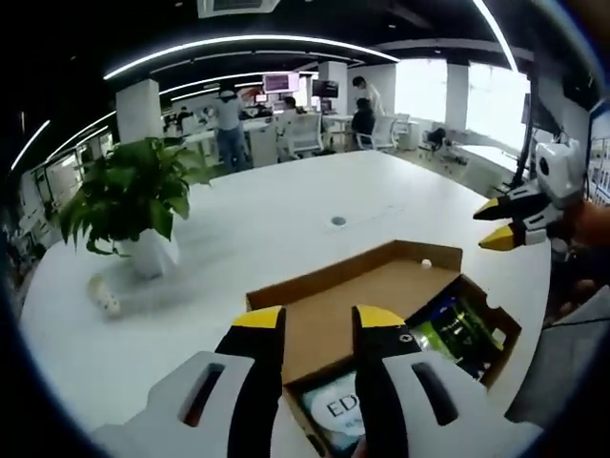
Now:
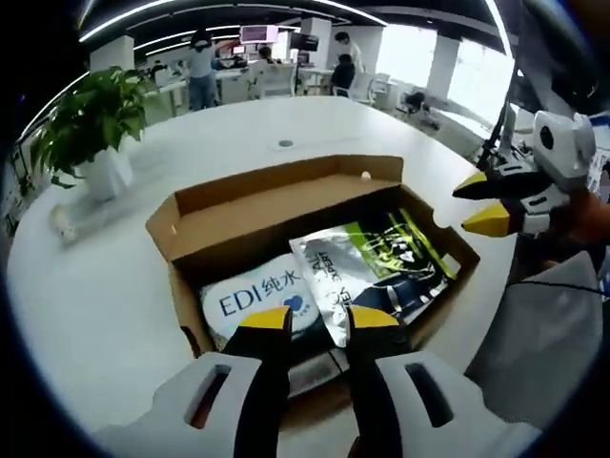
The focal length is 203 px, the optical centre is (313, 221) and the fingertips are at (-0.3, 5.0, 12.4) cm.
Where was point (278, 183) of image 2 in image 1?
[346, 277]
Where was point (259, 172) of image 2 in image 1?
[331, 269]
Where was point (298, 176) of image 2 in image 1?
[364, 266]
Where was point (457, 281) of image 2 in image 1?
[503, 351]
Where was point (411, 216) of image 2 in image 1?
[469, 303]
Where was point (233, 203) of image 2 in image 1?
[310, 303]
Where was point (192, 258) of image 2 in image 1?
[301, 379]
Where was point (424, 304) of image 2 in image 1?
[480, 376]
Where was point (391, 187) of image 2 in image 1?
[453, 280]
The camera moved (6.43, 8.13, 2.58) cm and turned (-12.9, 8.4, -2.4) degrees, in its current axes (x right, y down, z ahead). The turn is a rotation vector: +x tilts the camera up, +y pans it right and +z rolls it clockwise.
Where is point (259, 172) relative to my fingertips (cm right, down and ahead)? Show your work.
In image 1: (331, 269)
Lens distortion: too large to triangulate
Depth ≈ 30.9 cm
Right of the camera ≈ -8.6 cm
Down from the camera ≈ -7.8 cm
Offset = (right, down, depth) - fingertips = (-8.6, -7.8, 30.9) - (-0.3, 5.0, 12.4) = (-8.3, -12.8, 18.5) cm
Is that point where the fingertips would close? no
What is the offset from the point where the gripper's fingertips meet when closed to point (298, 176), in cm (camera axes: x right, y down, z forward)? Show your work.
In image 1: (364, 266)
Lens distortion: too large to triangulate
Depth ≈ 34.6 cm
Right of the camera = (x - centre x) × depth / focal length = (298 - 313) × 34.6 / 203 = -2.6 cm
Down from the camera = (y - centre y) × depth / focal length = (176 - 221) × 34.6 / 203 = -7.7 cm
Offset = (right, down, depth) - fingertips = (-2.6, -7.7, 34.6) - (-0.3, 5.0, 12.4) = (-2.3, -12.7, 22.2) cm
Is that point where the fingertips would close? no
